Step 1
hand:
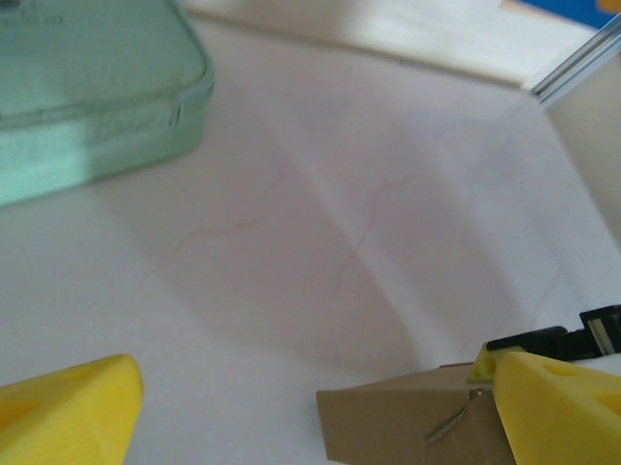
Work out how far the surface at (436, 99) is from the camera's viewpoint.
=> 24.5 inches
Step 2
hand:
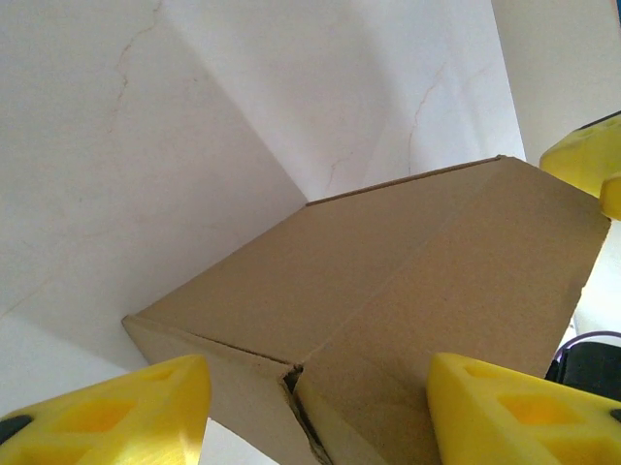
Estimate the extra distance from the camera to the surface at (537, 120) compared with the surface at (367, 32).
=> 10.2 inches
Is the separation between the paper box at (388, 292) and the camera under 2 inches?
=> no
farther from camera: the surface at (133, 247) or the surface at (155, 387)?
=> the surface at (133, 247)
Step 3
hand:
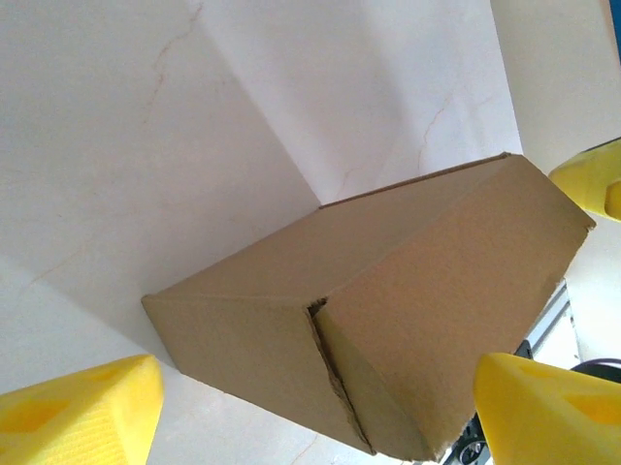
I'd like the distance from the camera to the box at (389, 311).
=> 4.3 inches
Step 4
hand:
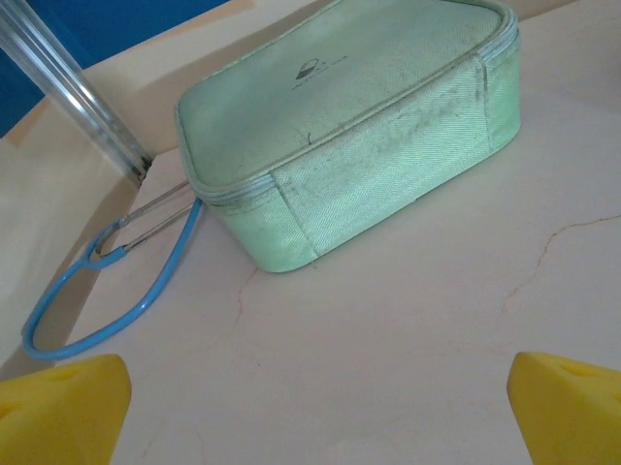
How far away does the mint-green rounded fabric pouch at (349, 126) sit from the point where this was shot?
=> 9.7 inches
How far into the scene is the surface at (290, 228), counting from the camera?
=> 10.5 inches
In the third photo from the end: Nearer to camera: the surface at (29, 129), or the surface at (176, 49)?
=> the surface at (29, 129)
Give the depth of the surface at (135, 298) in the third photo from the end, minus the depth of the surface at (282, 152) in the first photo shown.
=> -9.4 inches
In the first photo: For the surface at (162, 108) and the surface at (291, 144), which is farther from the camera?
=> the surface at (291, 144)
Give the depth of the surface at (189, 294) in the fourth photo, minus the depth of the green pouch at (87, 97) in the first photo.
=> 1.7 inches
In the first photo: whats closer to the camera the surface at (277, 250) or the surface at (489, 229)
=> the surface at (277, 250)
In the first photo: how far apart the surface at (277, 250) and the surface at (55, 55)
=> 9.6 inches
